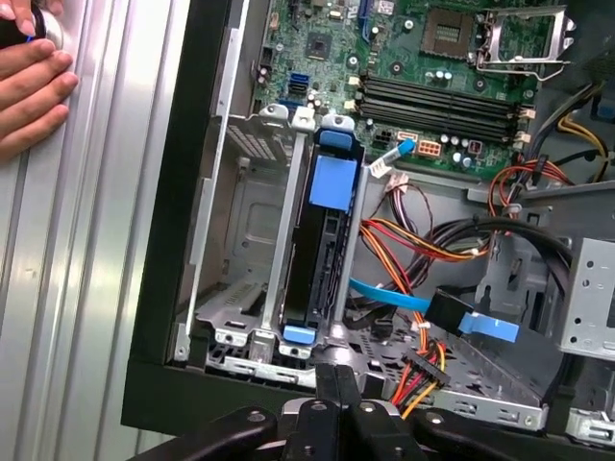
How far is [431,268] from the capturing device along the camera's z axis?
359mm

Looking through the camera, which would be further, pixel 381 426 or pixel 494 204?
pixel 494 204

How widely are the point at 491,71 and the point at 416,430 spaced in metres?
0.325

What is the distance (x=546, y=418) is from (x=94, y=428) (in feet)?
1.291

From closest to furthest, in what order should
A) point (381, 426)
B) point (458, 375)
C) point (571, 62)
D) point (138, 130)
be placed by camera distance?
point (381, 426)
point (458, 375)
point (571, 62)
point (138, 130)

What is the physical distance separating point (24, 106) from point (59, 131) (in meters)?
0.033

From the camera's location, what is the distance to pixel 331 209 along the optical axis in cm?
20.7

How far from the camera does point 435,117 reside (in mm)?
334

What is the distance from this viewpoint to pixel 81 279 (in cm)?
36.8

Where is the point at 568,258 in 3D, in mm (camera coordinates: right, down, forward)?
(168, 15, 242)

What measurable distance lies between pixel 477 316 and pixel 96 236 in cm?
34.7

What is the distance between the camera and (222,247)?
339 millimetres

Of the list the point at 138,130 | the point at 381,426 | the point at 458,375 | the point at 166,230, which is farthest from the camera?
the point at 138,130

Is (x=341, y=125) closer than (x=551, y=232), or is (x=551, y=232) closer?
(x=341, y=125)

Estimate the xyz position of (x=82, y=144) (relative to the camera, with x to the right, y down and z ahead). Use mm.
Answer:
(-217, -88, 362)

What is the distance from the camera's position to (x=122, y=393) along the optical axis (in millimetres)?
375

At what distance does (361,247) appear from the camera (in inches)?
13.94

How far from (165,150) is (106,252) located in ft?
0.743

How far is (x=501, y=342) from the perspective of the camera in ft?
1.054

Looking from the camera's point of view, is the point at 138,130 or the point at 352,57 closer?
the point at 352,57

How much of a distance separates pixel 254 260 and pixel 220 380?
17.7 centimetres

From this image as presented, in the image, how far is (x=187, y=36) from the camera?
184mm

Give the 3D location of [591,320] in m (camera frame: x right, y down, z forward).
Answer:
(0.149, 0.045, 0.198)
